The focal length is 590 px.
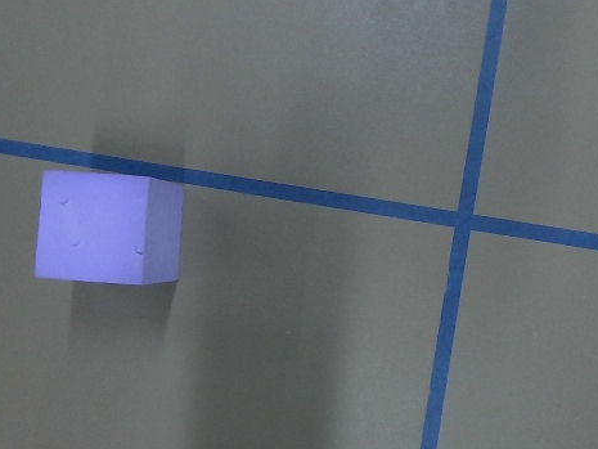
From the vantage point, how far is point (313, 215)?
0.38 m

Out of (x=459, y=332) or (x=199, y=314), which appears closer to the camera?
(x=459, y=332)

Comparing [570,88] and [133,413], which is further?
[133,413]

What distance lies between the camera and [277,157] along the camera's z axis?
1.252 ft

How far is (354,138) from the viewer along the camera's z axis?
1.230ft

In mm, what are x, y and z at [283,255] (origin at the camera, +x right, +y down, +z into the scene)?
(-10, 20, 379)

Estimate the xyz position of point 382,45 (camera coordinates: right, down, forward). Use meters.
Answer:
(0.053, -0.114, 0.374)

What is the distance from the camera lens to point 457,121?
1.200 ft

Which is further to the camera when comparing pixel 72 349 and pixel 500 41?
pixel 72 349

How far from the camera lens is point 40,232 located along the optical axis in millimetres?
341

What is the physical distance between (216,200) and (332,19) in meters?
0.14

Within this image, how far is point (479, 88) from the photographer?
36.4 centimetres

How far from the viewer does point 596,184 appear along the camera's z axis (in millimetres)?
352

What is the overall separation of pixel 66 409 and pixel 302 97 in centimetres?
25.4

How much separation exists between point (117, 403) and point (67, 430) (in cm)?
3.8

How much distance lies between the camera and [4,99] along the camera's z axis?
1.344ft

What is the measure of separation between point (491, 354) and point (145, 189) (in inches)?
8.91

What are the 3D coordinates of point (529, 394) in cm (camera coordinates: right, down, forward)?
(14.0, 10.3, 35.3)

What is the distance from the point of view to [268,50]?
0.39 metres

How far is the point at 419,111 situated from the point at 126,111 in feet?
0.63

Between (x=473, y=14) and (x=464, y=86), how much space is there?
0.151 feet
